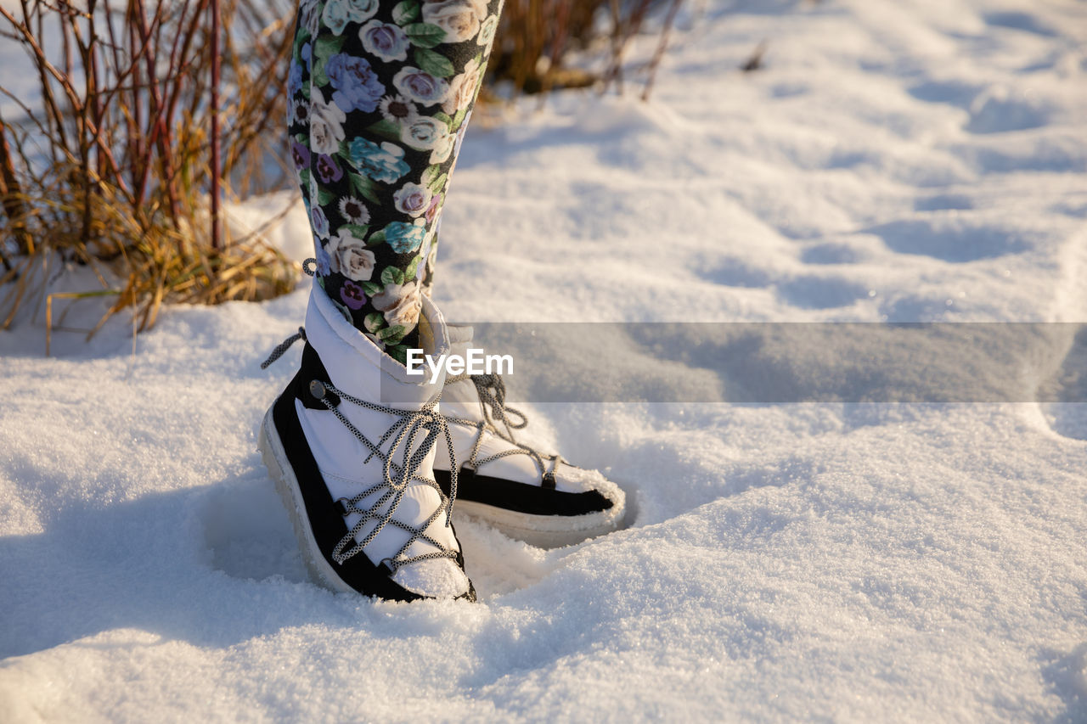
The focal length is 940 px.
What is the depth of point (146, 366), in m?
0.767
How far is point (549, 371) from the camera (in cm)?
80.7
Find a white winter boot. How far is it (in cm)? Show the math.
Location: (364, 463)
Edge pixels: (323, 289), (399, 598)
Size in the image = sqrt((399 - 323)^2 + (598 - 289)^2) = 318 px
Actual size ≈ 19.8 cm
Distance = focal length * actual size / size in the image = 940 * 19.8 / 318 = 58.5 cm
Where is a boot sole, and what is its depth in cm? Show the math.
Location: (297, 507)
Edge pixels: (264, 417), (332, 591)
Size in the image = sqrt((332 - 264)^2 + (591 - 417)^2) = 187 px
Actual size ≈ 12.1 cm
Distance = focal length * actual size / size in the image = 940 * 12.1 / 187 = 60.8 cm
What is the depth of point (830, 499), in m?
0.637
